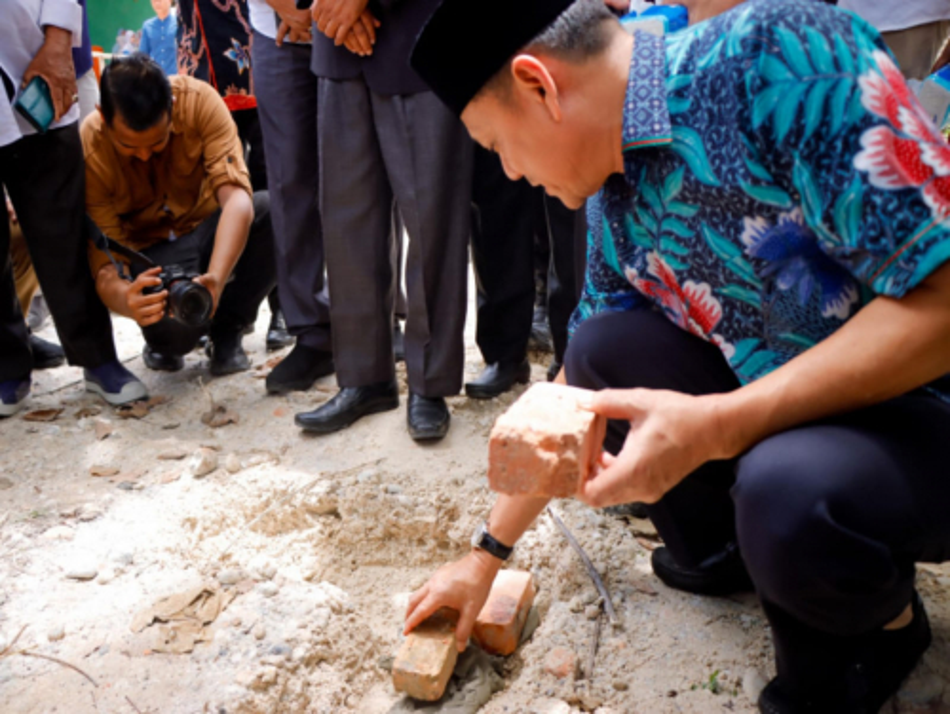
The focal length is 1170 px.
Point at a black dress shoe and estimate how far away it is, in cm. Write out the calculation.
Position in the image: (350, 407)
Edges: (299, 426), (398, 390)
Apparent size = sqrt((398 - 299)^2 + (426 - 390)^2) = 105 px
Physical size ≈ 27.4 cm
Depth = focal length * physical size / apparent size = 1170 * 27.4 / 105 = 305.3 cm
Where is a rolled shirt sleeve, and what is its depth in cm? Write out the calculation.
Position in the image: (221, 143)
Edges: (204, 84), (247, 194)
Apparent size = sqrt((247 - 204)^2 + (194 - 84)^2) = 118 px
Physical size ≈ 34.2 cm
Depth = focal length * physical size / apparent size = 1170 * 34.2 / 118 = 339.1 cm
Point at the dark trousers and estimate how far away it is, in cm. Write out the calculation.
Position in the image: (363, 230)
Edges: (379, 93), (413, 390)
Apparent size = sqrt((413 - 379)^2 + (390 - 93)^2) = 299 px
Physical size ≈ 74.1 cm
Depth = focal length * physical size / apparent size = 1170 * 74.1 / 299 = 290.0 cm
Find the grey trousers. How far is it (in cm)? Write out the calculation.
Position in the image: (295, 185)
Edges: (272, 40), (314, 348)
Apparent size = sqrt((314 - 272)^2 + (348 - 40)^2) = 311 px
Physical size ≈ 82.7 cm
Depth = focal length * physical size / apparent size = 1170 * 82.7 / 311 = 311.1 cm
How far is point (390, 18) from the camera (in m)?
2.73
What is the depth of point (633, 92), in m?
1.89
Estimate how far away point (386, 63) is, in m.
2.77
